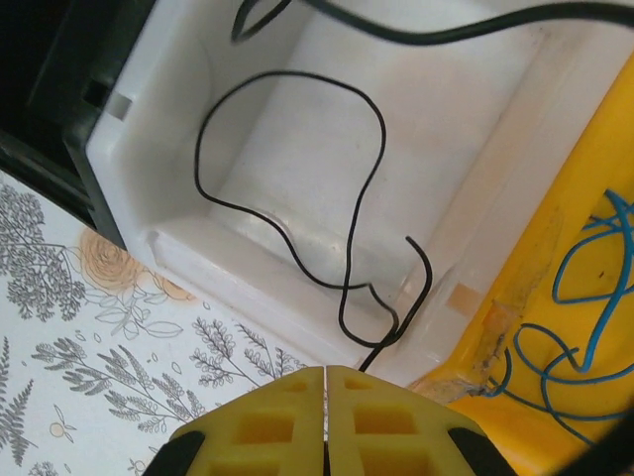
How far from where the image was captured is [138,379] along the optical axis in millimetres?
202

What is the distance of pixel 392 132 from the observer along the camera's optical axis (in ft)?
0.576

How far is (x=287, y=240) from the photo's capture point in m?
0.183

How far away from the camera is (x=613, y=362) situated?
16.2 cm

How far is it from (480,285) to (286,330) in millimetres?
74

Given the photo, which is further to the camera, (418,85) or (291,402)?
(418,85)

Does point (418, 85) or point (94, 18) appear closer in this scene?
point (418, 85)

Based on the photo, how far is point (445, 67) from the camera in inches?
6.74

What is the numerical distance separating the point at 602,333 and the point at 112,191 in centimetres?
20.1

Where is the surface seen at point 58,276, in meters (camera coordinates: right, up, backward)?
(-0.142, -0.021, -0.208)

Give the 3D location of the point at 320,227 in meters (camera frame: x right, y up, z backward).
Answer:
(0.000, 0.005, -0.181)

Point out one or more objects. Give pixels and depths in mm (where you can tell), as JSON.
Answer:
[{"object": "white bin", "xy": [199, 258], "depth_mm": 146}, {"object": "yellow bin", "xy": [555, 239]}, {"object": "thin black cable", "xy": [352, 198]}]

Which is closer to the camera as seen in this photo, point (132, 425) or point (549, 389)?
point (549, 389)

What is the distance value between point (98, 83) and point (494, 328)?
134 millimetres

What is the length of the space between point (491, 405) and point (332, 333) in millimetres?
80

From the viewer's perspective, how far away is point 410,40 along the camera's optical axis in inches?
6.83

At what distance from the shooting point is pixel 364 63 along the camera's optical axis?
17.7 cm

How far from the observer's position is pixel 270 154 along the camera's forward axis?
18.5 cm
